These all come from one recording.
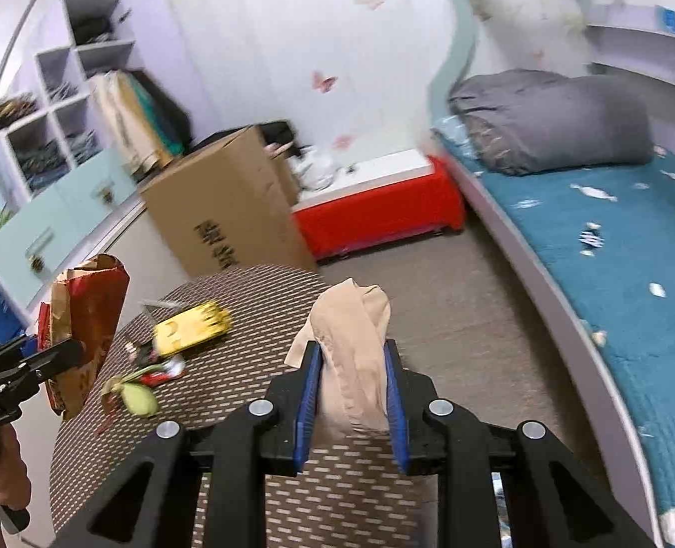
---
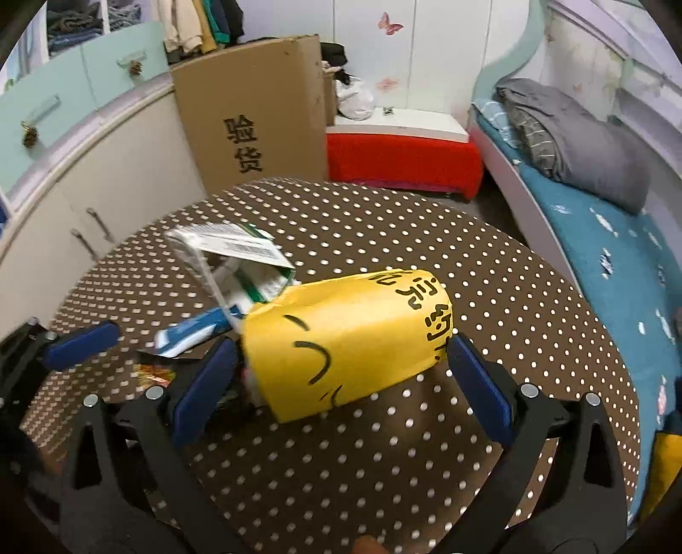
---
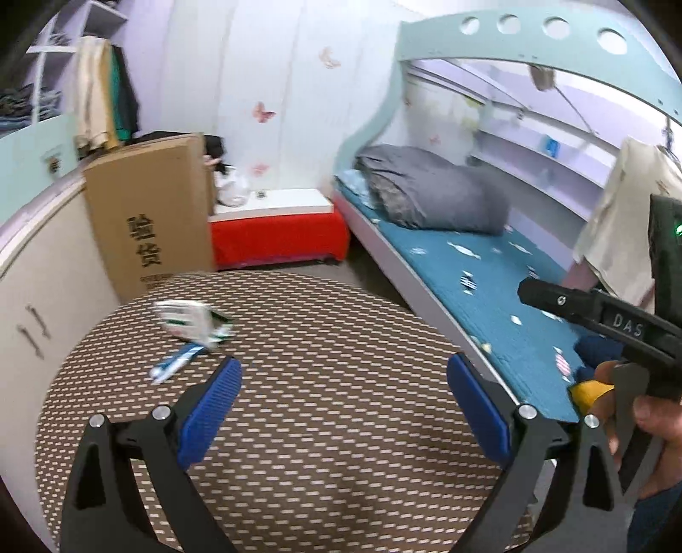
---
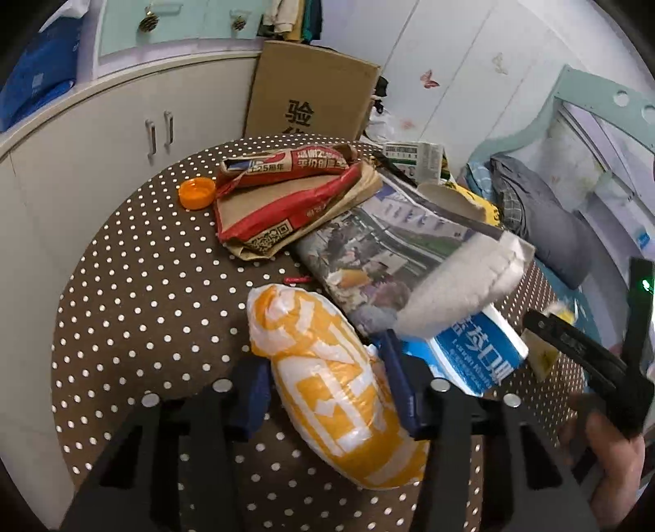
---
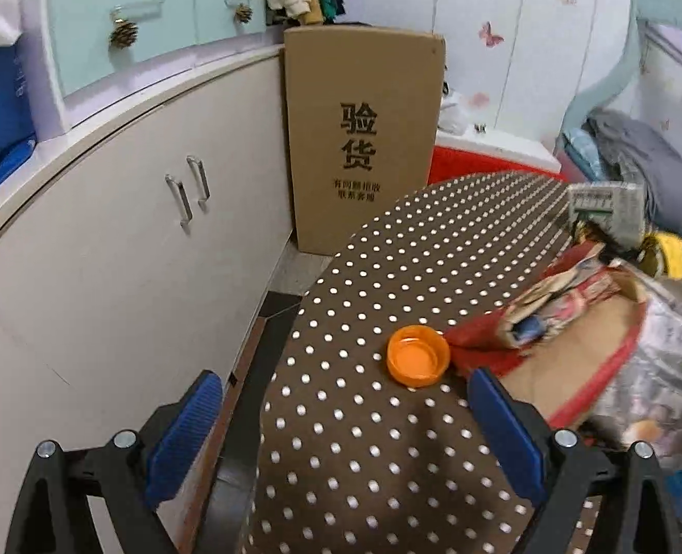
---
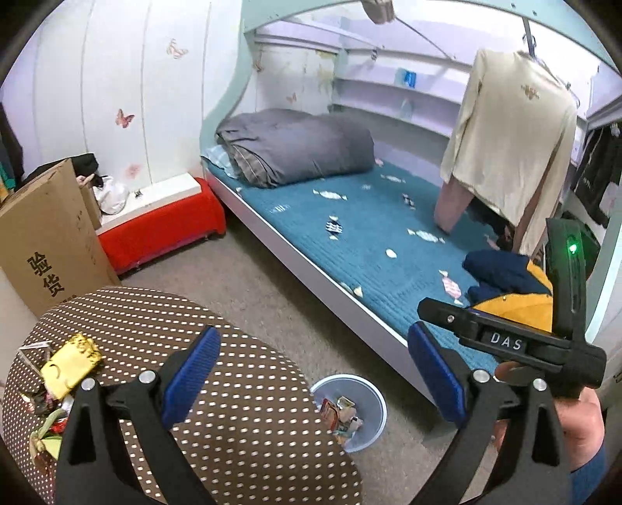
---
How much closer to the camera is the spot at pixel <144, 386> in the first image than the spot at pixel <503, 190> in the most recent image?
27.7 centimetres.
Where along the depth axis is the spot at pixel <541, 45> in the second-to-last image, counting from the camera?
99.0 centimetres.
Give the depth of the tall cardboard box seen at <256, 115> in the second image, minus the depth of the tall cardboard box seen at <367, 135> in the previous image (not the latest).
-18.5 centimetres.
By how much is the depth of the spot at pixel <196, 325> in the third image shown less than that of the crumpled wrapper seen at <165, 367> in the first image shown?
10.3 centimetres.
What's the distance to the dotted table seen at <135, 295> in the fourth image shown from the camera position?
12.5 centimetres.
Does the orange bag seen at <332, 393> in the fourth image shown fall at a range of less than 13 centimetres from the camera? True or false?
True.
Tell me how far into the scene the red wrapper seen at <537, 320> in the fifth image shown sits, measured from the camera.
11.4 centimetres.
